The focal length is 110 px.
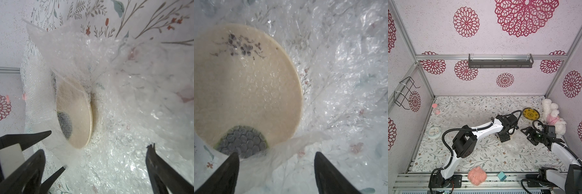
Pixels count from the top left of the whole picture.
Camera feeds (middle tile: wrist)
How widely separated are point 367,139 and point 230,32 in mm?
206

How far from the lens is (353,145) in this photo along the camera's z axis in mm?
154

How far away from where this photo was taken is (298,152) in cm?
15.9

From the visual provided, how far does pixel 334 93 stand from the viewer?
134 mm

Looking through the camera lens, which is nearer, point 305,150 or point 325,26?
point 325,26

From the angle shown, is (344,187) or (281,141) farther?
(281,141)

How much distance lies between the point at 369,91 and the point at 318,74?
60mm

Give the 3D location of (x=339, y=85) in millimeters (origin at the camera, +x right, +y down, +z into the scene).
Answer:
(54, -13, 131)

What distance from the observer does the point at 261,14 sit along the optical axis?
0.362 ft

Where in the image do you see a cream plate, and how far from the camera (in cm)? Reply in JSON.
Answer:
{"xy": [240, 87], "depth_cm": 13.1}

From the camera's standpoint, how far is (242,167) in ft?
0.547

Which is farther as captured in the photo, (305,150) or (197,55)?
(305,150)

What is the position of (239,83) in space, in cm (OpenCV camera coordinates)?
(-6.5, -1.7, 12.9)

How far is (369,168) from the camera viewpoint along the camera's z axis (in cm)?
16.5

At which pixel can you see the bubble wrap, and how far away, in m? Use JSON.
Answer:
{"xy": [366, 67], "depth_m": 0.126}

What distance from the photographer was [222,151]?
160 mm

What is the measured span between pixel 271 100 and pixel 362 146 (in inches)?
5.21

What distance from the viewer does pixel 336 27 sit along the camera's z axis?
115 millimetres

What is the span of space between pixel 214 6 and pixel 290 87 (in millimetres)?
117
